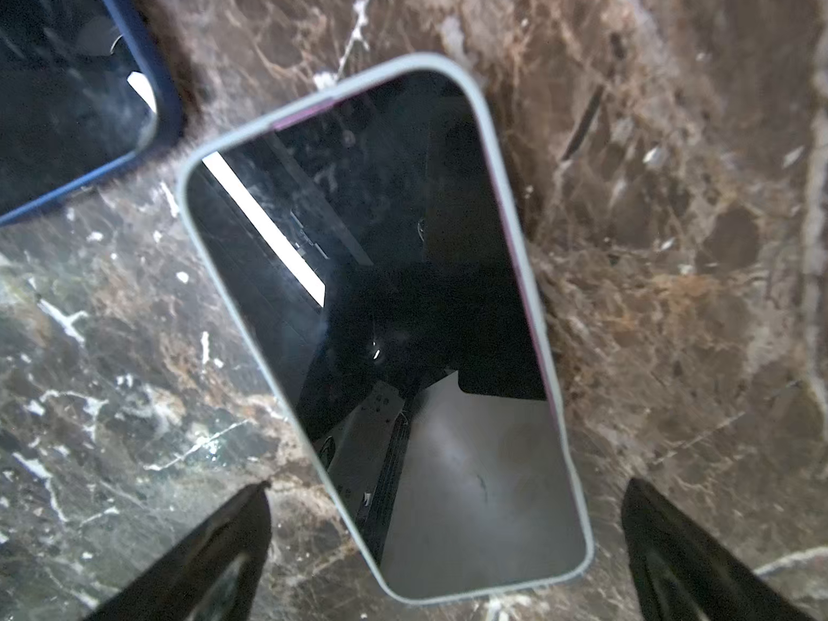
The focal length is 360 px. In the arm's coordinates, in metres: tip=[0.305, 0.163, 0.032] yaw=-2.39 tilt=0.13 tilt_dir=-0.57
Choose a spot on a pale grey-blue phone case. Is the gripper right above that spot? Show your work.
Pale grey-blue phone case: at (381, 321)
Spot straight below the gripper: (443, 441)
Offset right in the image ~ -0.017 m
Offset up in the image ~ 0.040 m
Image right, in the arm's axes = (cos(yaw), sin(yaw)) = (cos(-2.39), sin(-2.39)) = (-0.731, -0.683)
Image up, in the arm's axes = (-sin(yaw), cos(yaw)) = (0.683, -0.731)
Move = offset right * image right + offset up * image up = -0.017 * (-0.731, -0.683) + 0.040 * (0.683, -0.731) = (0.040, -0.018) m
New position = tip + move = (0.305, 0.163) + (0.040, -0.018) = (0.345, 0.145) m
Distance to move = sqrt(0.040**2 + (-0.018)**2) = 0.044 m
Lined up (within 0.02 m)? 0.044 >= 0.02, so no
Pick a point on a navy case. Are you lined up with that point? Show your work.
Navy case: at (30, 98)
Spot straight below the gripper: (443, 441)
Offset right in the image ~ -0.092 m
Offset up in the image ~ 0.092 m
Image right, in the arm's axes = (cos(yaw), sin(yaw)) = (cos(-2.39), sin(-2.39)) = (-0.731, -0.683)
Image up, in the arm's axes = (-sin(yaw), cos(yaw)) = (0.683, -0.731)
Move = offset right * image right + offset up * image up = -0.092 * (-0.731, -0.683) + 0.092 * (0.683, -0.731) = (0.130, -0.004) m
New position = tip + move = (0.305, 0.163) + (0.130, -0.004) = (0.435, 0.159) m
Distance to move = sqrt(0.130**2 + (-0.004)**2) = 0.130 m
Lined up (within 0.02 m)? 0.130 >= 0.02, so no
